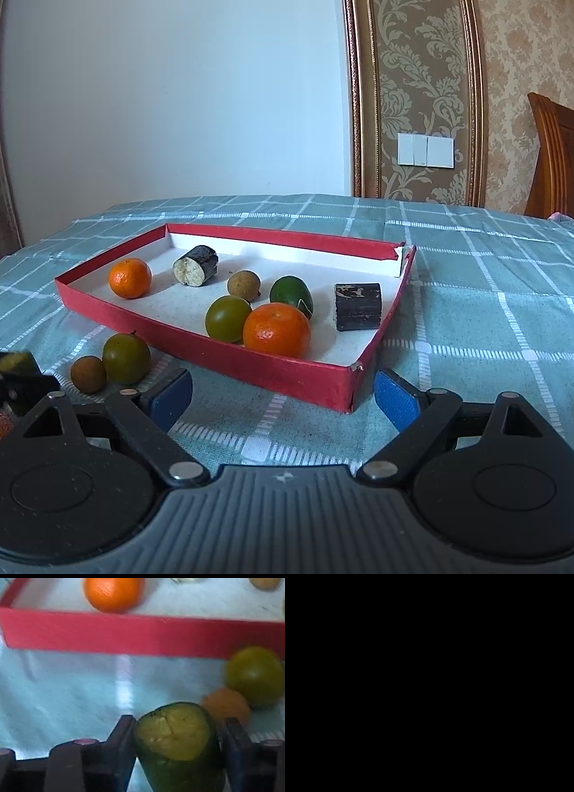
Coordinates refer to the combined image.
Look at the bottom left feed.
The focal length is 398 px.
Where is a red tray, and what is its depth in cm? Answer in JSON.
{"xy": [224, 641], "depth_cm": 23.9}
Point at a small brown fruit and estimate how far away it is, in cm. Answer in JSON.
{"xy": [227, 706], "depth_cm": 19.2}
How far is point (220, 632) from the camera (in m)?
0.23
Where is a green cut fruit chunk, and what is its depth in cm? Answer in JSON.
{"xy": [181, 760], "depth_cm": 12.7}
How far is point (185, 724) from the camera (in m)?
0.14
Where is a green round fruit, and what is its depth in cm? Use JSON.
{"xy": [255, 676], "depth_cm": 20.4}
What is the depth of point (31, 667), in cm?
24.4
